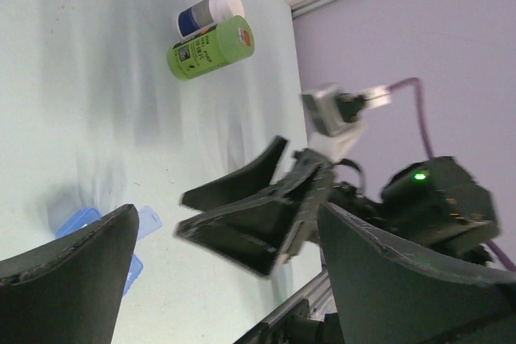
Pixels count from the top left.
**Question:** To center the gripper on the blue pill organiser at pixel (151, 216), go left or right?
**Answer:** Left

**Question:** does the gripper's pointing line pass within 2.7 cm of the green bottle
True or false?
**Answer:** False

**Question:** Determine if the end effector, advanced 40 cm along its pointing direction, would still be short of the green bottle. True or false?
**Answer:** False

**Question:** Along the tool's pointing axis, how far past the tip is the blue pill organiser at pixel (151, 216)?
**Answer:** About 10.9 cm

